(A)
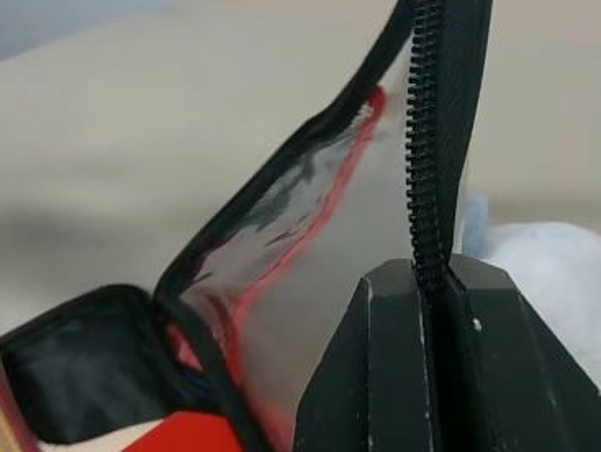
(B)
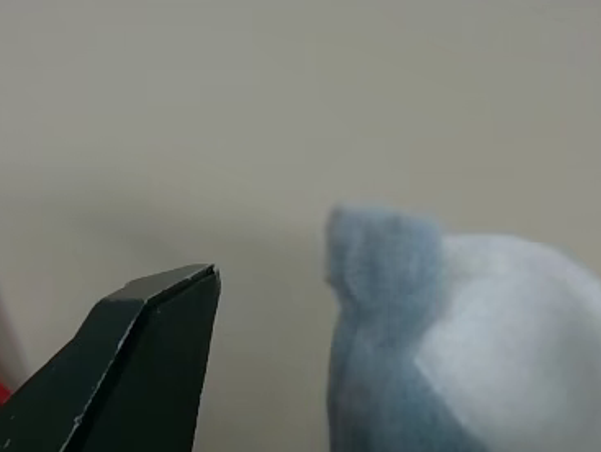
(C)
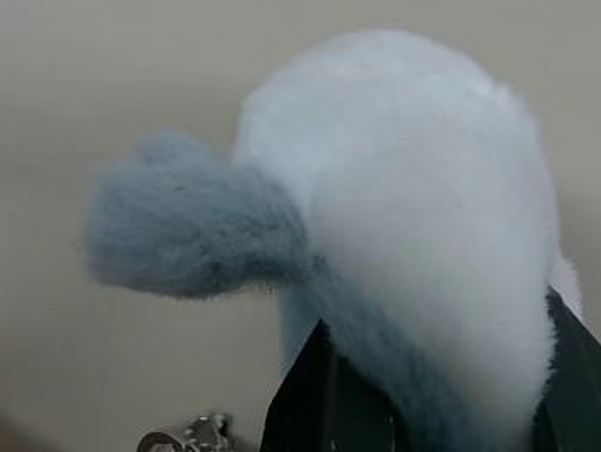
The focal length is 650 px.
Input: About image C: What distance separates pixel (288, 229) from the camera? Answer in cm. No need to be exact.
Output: I'd say 7 cm.
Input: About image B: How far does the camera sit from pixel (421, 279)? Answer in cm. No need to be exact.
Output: The camera is 11 cm from pixel (421, 279).
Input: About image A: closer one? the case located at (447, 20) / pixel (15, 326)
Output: The nearer one is the case located at (447, 20).
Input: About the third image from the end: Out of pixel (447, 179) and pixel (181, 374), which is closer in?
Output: It looks like pixel (447, 179) is nearer.
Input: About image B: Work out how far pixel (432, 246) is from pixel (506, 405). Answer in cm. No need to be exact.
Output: ~3 cm
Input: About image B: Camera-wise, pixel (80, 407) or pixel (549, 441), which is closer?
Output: Pretty sure it's pixel (80, 407).
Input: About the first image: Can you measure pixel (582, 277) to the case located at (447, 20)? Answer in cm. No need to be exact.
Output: Roughly 10 cm in a straight line.
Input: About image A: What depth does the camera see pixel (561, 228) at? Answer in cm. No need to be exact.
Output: Around 17 cm.
